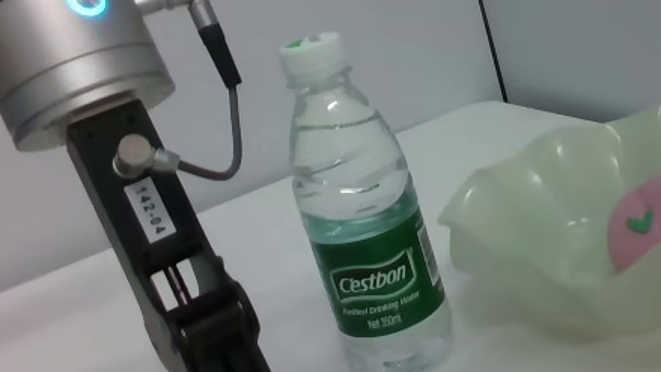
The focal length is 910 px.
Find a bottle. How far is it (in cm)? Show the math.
Location: (365, 240)
Opposite edges: (303, 223), (414, 190)
Size in the image = √((414 - 303)² + (223 - 190)²) = 116 px
Actual size ≈ 5.8 cm
Distance from the camera = focal length × actual size / size in the image = 910 × 5.8 / 116 = 45.5 cm
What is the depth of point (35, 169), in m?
0.79
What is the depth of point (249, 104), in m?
0.85
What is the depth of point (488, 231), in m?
0.53
